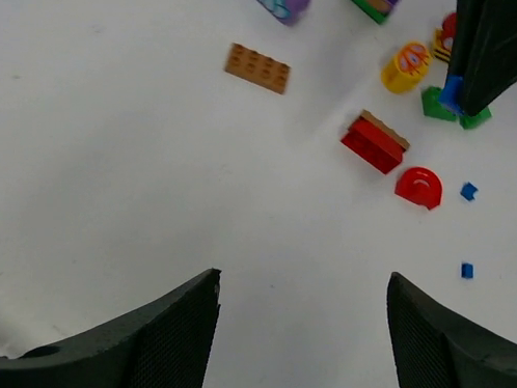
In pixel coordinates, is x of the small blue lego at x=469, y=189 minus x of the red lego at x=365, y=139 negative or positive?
Positive
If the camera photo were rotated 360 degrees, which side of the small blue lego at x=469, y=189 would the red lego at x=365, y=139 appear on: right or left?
Left
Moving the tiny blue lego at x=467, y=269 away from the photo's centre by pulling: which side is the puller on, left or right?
Right
